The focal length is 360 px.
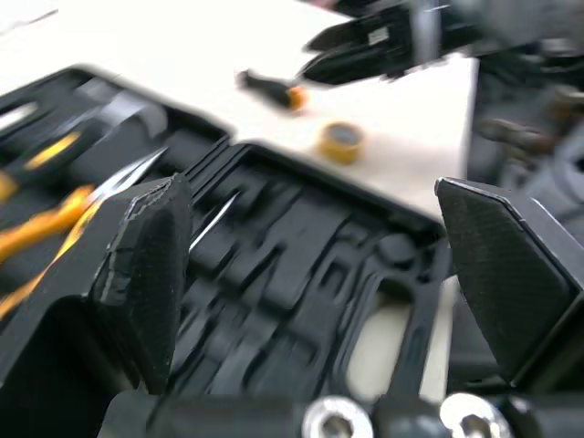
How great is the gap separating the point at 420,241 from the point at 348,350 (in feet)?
0.350

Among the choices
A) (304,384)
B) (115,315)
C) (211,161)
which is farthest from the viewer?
(211,161)

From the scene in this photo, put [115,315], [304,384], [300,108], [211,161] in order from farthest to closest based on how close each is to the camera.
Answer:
[300,108] → [211,161] → [304,384] → [115,315]

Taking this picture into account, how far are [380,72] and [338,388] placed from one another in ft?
0.845

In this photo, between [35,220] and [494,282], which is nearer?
[494,282]

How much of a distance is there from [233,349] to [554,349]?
0.184 meters

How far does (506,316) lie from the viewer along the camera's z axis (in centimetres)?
6.9

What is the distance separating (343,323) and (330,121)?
26.8 cm

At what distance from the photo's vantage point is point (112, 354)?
0.059 metres

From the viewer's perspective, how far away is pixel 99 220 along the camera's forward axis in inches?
2.60

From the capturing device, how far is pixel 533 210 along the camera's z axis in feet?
0.227

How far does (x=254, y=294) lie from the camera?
0.238 m

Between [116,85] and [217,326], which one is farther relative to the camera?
[116,85]

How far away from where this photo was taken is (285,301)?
236 mm

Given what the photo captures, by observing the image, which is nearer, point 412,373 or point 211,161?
point 412,373

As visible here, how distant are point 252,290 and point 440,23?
25.1 centimetres

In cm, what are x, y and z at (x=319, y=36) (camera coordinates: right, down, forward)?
(2.6, -17.7, 34.3)

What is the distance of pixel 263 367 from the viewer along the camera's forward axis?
0.212 meters

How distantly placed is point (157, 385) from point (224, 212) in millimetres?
205

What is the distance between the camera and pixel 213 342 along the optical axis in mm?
216

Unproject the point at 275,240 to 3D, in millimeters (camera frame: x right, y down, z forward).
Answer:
(-13, 15, 264)

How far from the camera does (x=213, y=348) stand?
0.214 m

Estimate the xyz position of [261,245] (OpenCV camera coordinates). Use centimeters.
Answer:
(-2.2, 1.9, 25.9)
